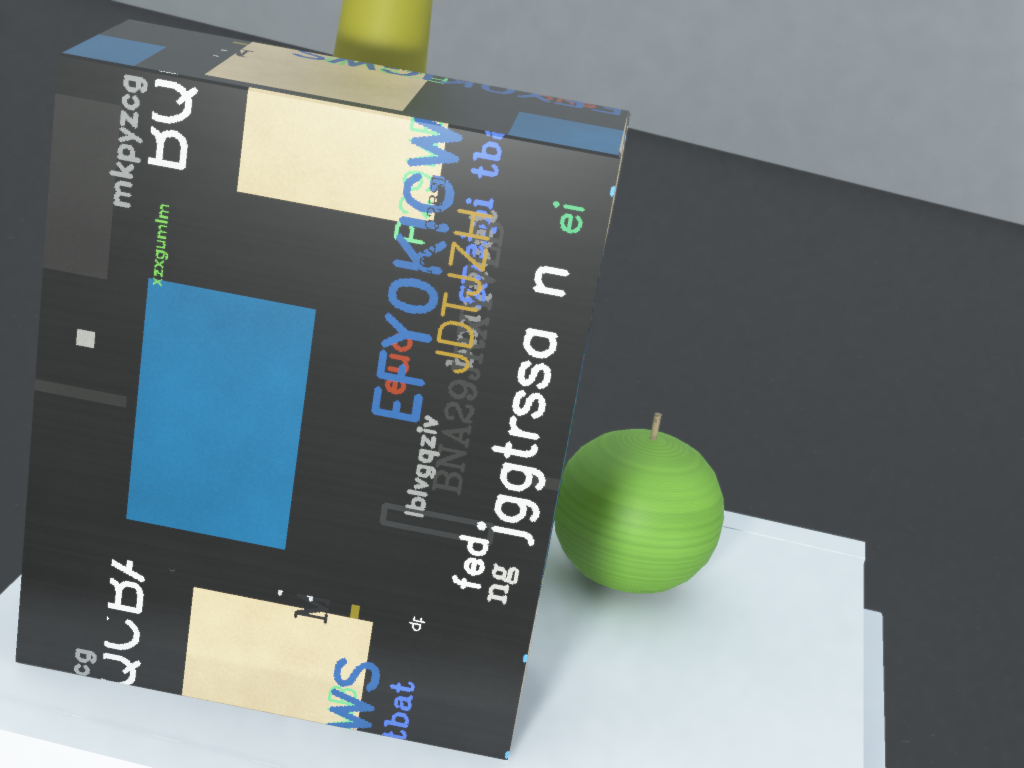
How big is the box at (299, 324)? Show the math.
Physical size ≈ 20.1 cm
Edges: (228, 704), (349, 60)
Size in pixels = √((349 − 228)² + (704 − 60)²) = 655 px
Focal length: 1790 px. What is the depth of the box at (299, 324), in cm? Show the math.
Distance = focal length × physical size / size in pixels = 1790 × 20.1 / 655 = 54.9 cm
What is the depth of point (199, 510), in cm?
53.6
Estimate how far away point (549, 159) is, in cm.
48.8
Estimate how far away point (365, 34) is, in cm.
58.2
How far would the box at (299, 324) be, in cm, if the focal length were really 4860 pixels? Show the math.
Distance = focal length × physical size / size in pixels = 4860 × 20.1 / 655 = 149.1 cm
